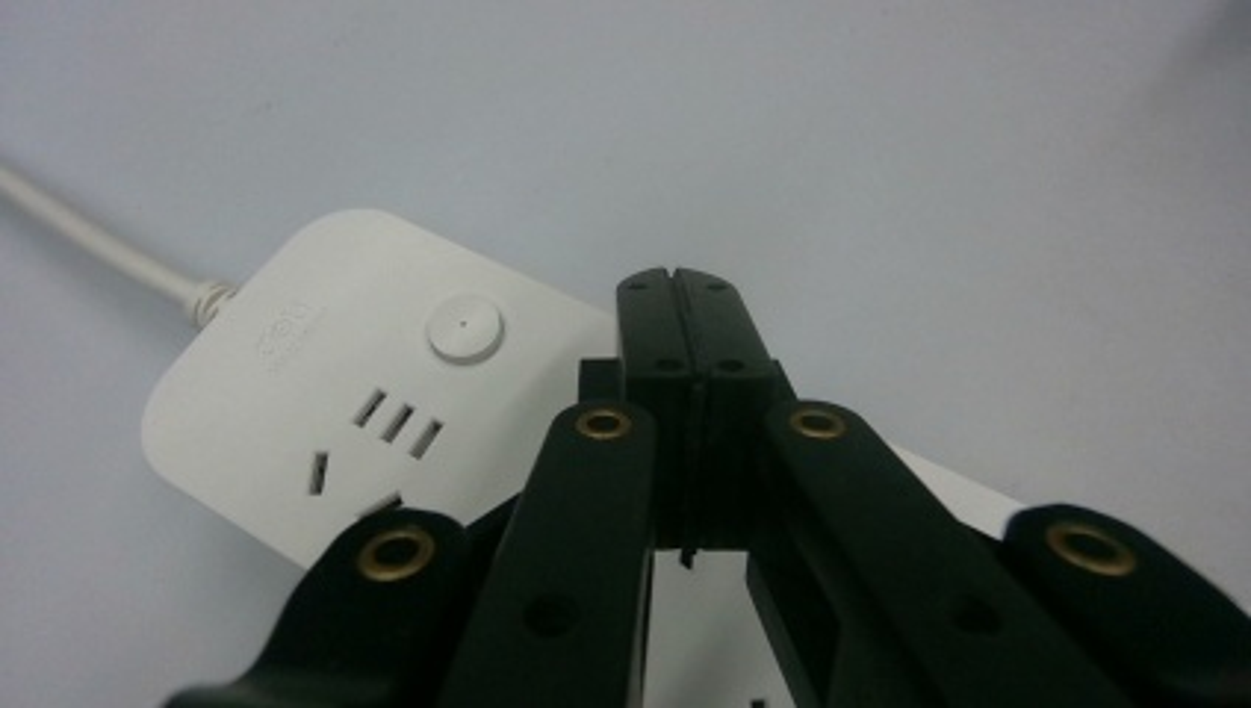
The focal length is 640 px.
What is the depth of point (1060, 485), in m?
0.147
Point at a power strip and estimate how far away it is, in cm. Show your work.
Position in the image: (367, 390)
Edges: (268, 541), (463, 252)
Apparent span = √((463 − 268)² + (541 − 252)²) = 349 px
Real span ≈ 6.6 cm
Distance from the camera = focal length × real span ÷ apparent span = 640 × 6.6 ÷ 349 = 12.1 cm
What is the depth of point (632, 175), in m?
0.188
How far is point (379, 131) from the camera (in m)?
0.195
